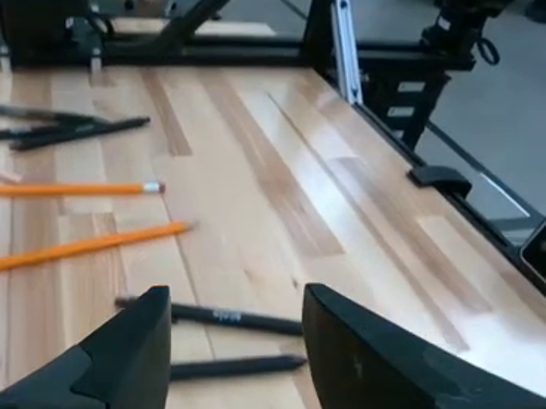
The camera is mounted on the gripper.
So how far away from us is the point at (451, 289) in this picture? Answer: 395 millimetres
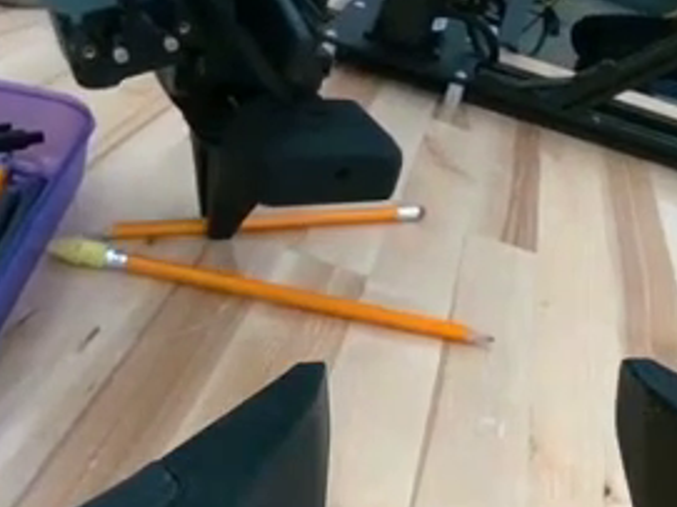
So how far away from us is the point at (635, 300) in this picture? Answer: 459 millimetres
